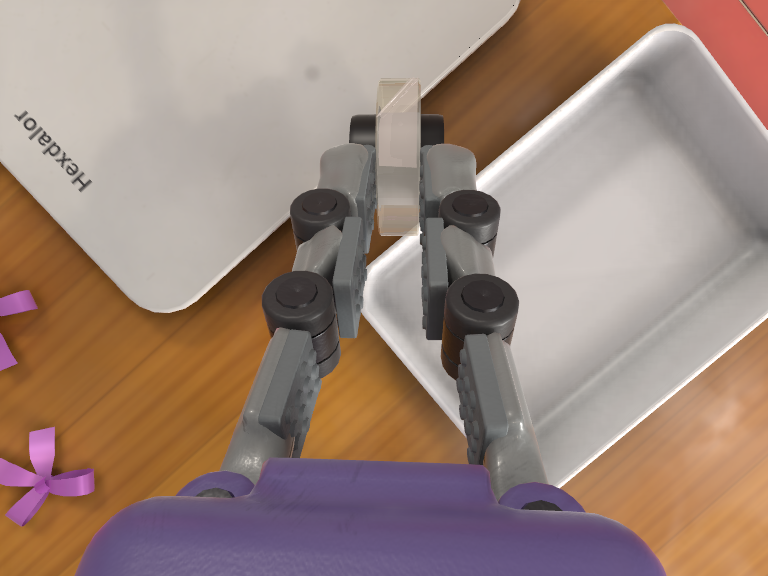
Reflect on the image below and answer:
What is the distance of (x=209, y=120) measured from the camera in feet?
0.74

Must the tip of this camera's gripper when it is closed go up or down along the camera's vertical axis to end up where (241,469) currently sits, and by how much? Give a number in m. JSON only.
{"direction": "down", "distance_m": 0.046}

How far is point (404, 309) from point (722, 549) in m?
0.20

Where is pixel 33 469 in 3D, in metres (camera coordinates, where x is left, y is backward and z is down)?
(0.163, -0.252, 0.084)

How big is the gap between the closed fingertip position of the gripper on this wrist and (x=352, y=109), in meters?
0.12

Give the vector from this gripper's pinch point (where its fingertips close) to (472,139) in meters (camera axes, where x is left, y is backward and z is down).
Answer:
(-0.038, -0.120, -0.049)

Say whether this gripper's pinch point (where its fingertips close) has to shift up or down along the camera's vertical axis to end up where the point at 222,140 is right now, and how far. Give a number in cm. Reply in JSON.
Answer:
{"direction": "up", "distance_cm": 4.3}

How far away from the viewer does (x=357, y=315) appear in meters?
0.11

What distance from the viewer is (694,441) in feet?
0.86

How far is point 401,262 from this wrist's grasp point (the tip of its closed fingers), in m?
0.12

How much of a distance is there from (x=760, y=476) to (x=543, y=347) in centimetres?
12.8

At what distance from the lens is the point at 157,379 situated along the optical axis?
0.25 m

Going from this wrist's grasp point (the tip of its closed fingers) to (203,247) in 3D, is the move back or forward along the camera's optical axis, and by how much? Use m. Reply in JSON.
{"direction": "forward", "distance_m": 0.101}

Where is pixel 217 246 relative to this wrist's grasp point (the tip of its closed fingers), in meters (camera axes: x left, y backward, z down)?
(0.074, -0.102, 0.002)

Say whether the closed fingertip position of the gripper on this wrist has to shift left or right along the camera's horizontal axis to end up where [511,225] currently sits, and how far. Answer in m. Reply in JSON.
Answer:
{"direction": "right", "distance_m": 0.056}

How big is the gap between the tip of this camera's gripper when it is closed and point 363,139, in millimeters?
25

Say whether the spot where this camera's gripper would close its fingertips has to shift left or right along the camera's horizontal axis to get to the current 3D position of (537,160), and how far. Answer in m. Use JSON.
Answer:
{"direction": "right", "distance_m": 0.067}

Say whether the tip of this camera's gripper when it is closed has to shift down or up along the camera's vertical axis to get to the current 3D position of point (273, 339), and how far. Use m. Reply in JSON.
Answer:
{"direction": "down", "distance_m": 0.028}

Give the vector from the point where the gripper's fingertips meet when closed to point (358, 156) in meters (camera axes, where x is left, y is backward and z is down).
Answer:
(0.009, 0.002, -0.012)

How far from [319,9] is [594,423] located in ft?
0.69
